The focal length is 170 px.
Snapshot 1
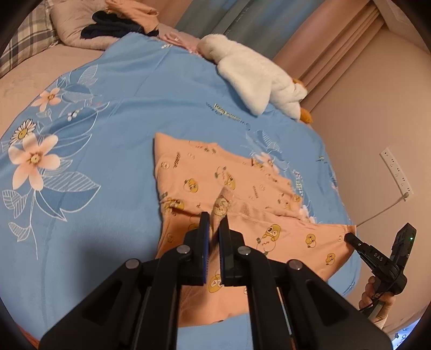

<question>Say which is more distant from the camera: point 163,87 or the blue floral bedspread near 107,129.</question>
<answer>That's point 163,87.</answer>
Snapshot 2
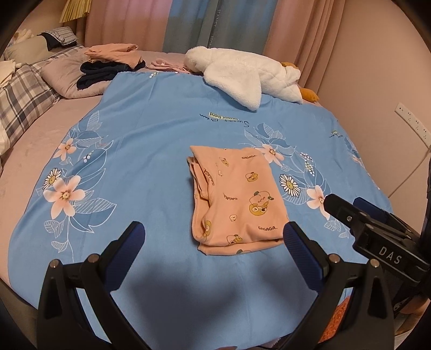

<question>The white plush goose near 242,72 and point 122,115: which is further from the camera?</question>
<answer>It would be the white plush goose near 242,72.</answer>
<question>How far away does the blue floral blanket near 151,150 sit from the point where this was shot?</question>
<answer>Maybe 0.367 meters.</answer>
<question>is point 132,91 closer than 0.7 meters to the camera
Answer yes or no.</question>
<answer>Yes</answer>
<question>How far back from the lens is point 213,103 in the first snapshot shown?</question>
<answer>0.486 meters.</answer>
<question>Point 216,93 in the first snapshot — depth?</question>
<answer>Point 216,93 in the first snapshot sits about 0.535 meters away.</answer>
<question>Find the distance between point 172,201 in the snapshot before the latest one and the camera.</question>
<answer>Looks like 0.210 meters.</answer>
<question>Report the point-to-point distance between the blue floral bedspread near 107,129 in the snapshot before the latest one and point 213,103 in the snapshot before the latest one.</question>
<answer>Around 0.342 meters, point to point.</answer>
